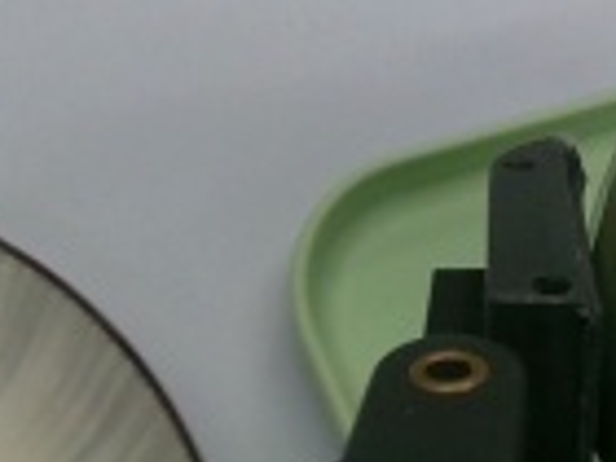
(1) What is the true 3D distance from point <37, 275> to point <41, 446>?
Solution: Straight line: 29 millimeters.
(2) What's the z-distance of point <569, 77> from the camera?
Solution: About 244 millimeters.
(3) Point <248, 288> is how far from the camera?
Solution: Around 206 millimeters.
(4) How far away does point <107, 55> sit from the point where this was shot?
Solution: 237 millimeters, roughly.
